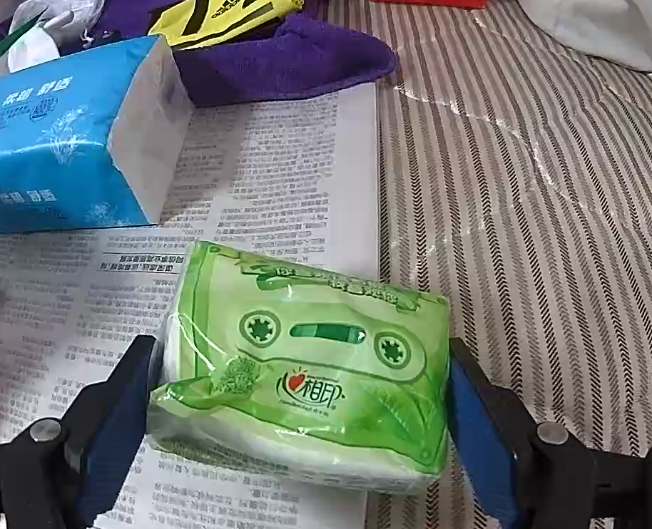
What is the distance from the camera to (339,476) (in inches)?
3.65

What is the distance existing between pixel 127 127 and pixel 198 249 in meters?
0.098

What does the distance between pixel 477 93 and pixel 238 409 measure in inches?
8.54

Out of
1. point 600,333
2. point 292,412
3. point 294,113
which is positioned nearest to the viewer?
point 292,412

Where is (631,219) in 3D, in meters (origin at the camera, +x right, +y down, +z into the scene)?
(0.150, -0.018, 0.177)

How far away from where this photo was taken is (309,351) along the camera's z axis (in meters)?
0.100

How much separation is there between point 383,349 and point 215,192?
0.139m

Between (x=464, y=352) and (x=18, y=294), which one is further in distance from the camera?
(x=18, y=294)

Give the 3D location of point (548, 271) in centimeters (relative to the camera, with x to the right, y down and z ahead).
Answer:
(9.4, 0.4, 16.9)

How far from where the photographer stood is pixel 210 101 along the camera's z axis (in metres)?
0.240

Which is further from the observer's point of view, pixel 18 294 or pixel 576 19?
pixel 576 19

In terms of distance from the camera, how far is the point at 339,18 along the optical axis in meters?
0.287

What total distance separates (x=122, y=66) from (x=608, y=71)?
0.303 meters

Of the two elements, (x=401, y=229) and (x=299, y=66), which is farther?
(x=299, y=66)

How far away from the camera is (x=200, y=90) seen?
0.765 feet

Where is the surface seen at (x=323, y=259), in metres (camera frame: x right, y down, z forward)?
(-0.001, -0.002, 0.180)

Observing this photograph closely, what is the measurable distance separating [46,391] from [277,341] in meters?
0.129

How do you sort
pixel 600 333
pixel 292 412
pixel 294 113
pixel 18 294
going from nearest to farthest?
pixel 292 412 → pixel 600 333 → pixel 18 294 → pixel 294 113

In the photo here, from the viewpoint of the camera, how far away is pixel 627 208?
7.12 inches

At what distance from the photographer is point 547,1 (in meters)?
0.241

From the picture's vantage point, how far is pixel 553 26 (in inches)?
9.80

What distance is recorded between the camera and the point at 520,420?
81mm

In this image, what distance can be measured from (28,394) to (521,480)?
19.0cm
